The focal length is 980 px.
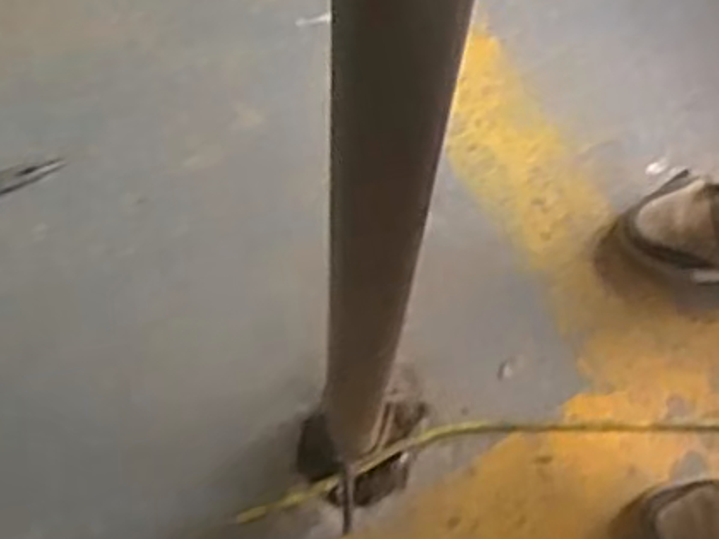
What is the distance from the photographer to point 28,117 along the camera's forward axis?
42.71 inches

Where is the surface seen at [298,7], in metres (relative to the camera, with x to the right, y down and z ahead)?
(-0.070, -0.311, 1.133)

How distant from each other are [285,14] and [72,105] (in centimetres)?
26.0

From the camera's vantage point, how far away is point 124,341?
3.359 feet

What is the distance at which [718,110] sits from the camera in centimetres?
108.7

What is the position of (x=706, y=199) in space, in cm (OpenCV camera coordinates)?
(36.5, -7.5, 100.3)

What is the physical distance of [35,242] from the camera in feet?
3.44

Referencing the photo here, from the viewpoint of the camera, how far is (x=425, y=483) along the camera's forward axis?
3.230ft

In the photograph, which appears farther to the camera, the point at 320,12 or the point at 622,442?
the point at 320,12

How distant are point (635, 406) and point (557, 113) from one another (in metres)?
0.34

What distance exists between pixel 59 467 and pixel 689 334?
647mm

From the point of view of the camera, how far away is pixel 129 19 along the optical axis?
1120 mm

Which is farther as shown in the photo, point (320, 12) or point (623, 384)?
point (320, 12)

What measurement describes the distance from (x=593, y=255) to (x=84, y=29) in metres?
0.62

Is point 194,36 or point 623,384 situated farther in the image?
point 194,36

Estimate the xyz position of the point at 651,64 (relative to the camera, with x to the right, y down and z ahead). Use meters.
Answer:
(0.347, -0.244, 1.116)

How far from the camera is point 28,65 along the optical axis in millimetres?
1098

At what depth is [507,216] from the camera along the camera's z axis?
1.06m

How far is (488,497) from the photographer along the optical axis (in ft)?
3.23

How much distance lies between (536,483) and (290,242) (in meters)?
0.35

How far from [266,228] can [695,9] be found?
575mm
